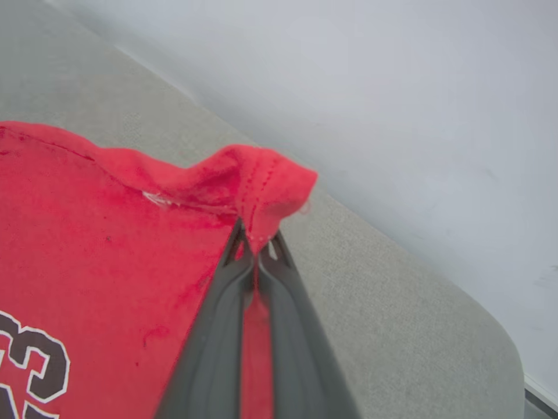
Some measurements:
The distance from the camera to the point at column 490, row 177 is 16.2 in.
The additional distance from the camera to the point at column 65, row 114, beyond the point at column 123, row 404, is 4.7 in.
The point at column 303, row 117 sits 19.4 in from the camera.
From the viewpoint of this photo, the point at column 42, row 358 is 7.4 in away.
